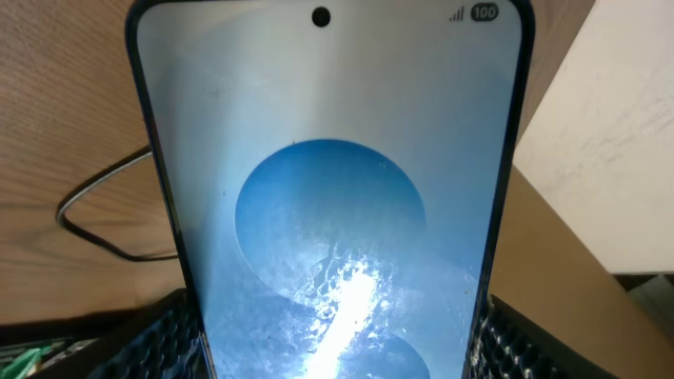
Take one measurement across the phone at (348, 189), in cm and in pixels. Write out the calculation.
True size ≈ 7.4 cm
Edges: (162, 189), (504, 189)
Size in pixels = 504 − 162 = 342 px
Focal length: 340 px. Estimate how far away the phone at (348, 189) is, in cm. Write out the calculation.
Distance from the camera = focal length × true size / size in pixels = 340 × 7.4 / 342 = 7.4 cm
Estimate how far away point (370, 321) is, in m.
0.087
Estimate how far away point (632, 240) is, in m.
0.639
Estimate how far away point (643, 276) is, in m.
0.709
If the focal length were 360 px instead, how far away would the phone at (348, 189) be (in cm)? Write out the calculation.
Distance from the camera = focal length × true size / size in pixels = 360 × 7.4 / 342 = 7.8 cm
